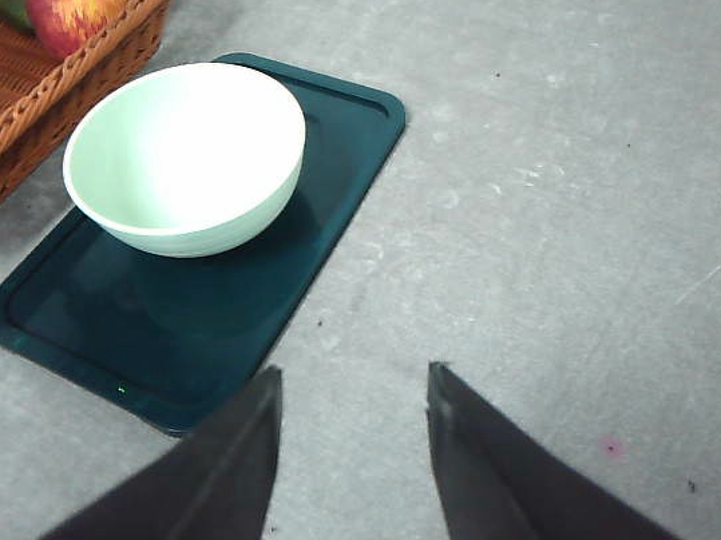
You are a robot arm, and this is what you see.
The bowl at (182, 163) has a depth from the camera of 387 mm.
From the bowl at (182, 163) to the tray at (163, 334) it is 114 mm.
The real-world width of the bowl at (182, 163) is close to 130 mm.
